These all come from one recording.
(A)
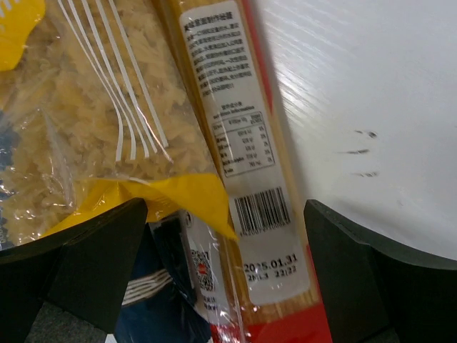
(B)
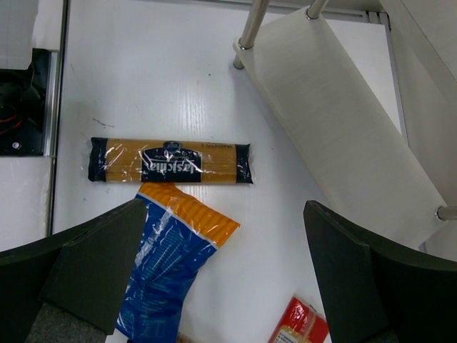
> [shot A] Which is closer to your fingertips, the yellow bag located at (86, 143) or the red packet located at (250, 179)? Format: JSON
{"answer": "red packet"}
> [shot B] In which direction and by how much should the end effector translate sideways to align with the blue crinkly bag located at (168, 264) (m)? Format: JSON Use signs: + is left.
{"left_m": 0.098}
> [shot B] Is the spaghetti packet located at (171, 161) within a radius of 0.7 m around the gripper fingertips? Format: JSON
{"answer": true}
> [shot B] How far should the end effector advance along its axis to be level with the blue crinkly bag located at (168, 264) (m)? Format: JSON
{"answer_m": 0.084}
